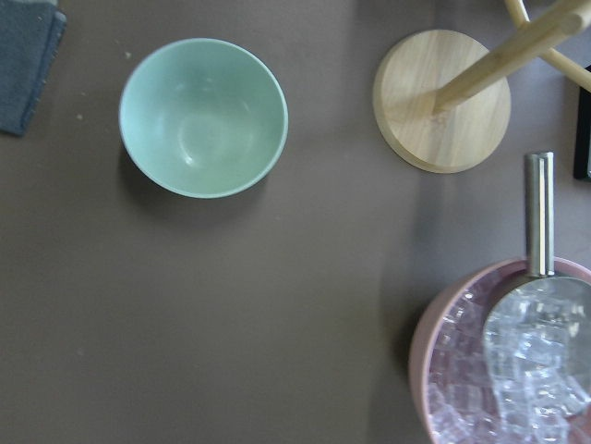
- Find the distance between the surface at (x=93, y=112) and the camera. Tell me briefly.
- Roughly 38.6 centimeters from the viewpoint.
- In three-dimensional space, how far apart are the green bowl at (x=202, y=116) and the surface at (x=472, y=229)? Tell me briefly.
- Approximately 29.3 centimeters.
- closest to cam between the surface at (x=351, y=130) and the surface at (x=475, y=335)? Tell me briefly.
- the surface at (x=475, y=335)
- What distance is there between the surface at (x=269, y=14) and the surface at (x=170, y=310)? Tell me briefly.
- Around 29.9 centimeters, point to point.
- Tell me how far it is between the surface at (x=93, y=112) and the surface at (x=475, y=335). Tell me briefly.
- ~38.3 centimeters
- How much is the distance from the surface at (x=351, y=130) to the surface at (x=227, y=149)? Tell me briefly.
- Around 12.6 centimeters, point to point.
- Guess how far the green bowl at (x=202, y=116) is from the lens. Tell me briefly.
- 39.2 centimeters or so.
